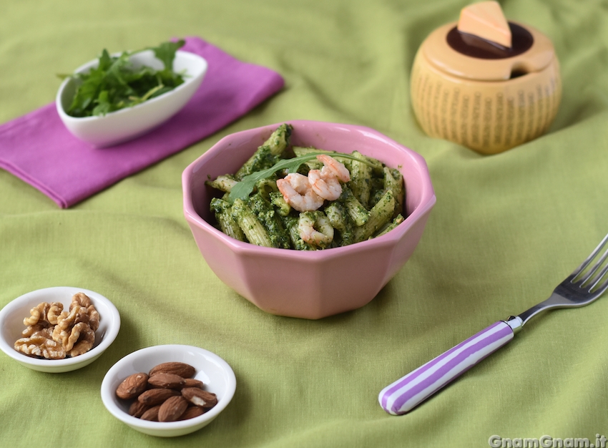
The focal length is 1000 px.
Please work out how wide the pasta in bowl near (311, 266) is. No need to be exact. Answer in a sentence.
From the image, the width of the pasta in bowl near (311, 266) is estimated at 0.14 meters.
I'm curious how wide the small white dish near (138, 113) is. No need to be exact. Tell me briefly.
The small white dish near (138, 113) measures 0.07 meters across.
From the fresh arugula garnish near (282, 164), how far is the small white dish near (138, 113)? No need to be exact. Answer in a sentence.
The direct distance between the fresh arugula garnish near (282, 164) and the small white dish near (138, 113) works out to 0.22 meters.
Now determine: the fresh arugula garnish near (282, 164) or the small white dish near (138, 113), which is farther from the camera? Answer in a sentence.
Comparing how far the fresh arugula garnish near (282, 164) and the small white dish near (138, 113) are from the camera, the farther is the small white dish.
